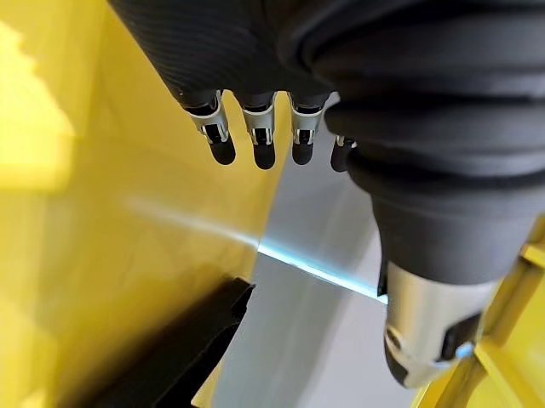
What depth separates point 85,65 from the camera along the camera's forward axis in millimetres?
115

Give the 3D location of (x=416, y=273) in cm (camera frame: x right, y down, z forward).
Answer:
(3.1, 1.2, 6.0)

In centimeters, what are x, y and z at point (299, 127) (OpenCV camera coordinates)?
(1.2, -5.3, 15.2)

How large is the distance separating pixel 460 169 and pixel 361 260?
0.738 m

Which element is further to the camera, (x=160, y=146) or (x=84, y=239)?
(x=160, y=146)

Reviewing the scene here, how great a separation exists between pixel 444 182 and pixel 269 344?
0.908 metres

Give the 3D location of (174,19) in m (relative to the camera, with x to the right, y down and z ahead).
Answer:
(-0.025, -0.047, 0.063)

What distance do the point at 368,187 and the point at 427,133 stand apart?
0.018m

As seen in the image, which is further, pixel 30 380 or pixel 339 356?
pixel 339 356

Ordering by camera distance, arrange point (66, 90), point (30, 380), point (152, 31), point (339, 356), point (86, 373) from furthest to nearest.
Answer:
point (339, 356), point (86, 373), point (30, 380), point (66, 90), point (152, 31)

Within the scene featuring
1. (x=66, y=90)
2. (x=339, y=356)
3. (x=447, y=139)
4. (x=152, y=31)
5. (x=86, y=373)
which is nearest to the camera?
(x=447, y=139)

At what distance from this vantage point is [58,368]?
0.155 metres

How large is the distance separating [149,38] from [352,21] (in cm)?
5.4

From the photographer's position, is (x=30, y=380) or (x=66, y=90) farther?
(x=30, y=380)

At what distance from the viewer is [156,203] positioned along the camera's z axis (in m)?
0.189

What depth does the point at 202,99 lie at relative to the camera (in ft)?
0.368

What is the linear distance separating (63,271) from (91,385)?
4.06 inches

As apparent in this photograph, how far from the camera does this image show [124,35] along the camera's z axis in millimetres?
127

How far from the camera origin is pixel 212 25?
0.210 feet

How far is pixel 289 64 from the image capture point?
0.209 feet

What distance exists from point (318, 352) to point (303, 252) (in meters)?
0.330

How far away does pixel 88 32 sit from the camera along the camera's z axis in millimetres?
112

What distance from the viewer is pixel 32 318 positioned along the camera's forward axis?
13.0cm
